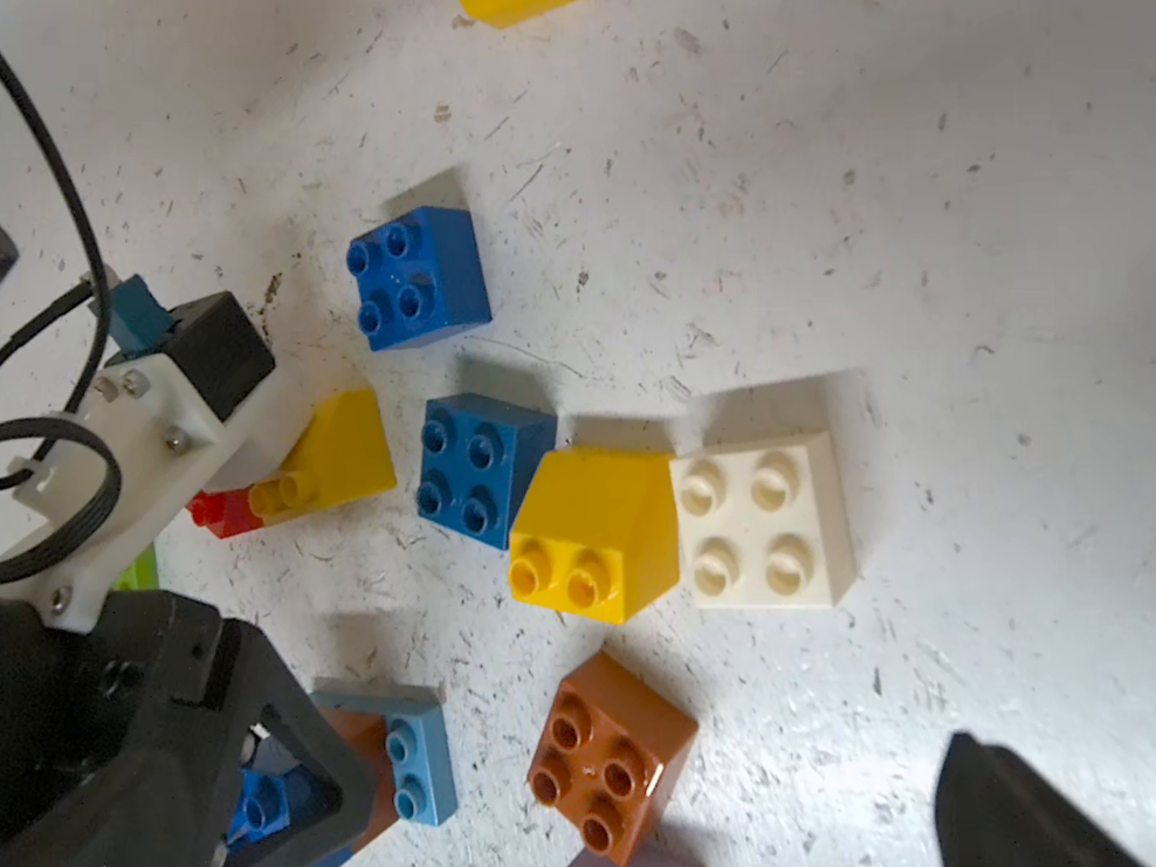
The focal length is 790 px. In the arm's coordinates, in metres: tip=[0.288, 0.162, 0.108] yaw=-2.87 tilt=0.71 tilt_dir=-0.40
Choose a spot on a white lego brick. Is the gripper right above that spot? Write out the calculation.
White lego brick: at (765, 541)
Where the gripper would land: (772, 603)
Error right in the picture ≈ -0.002 m
Error up in the picture ≈ 0.012 m
Picture right, in the arm's axes = (cos(yaw), sin(yaw)) = (cos(-2.87), sin(-2.87)) = (-0.963, -0.268)
Picture up, in the arm's axes = (-sin(yaw), cos(yaw)) = (0.268, -0.963)
Move = error right * picture right + error up * picture up = -0.002 * (-0.963, -0.268) + 0.012 * (0.268, -0.963) = (0.005, -0.011) m
Goal = tip + move = (0.288, 0.162) + (0.005, -0.011) = (0.293, 0.151) m
Distance to move = sqrt(0.005^2 + (-0.011)^2) = 0.012 m
Lined up (within 0.02 m)? 0.012 < 0.02, so yes
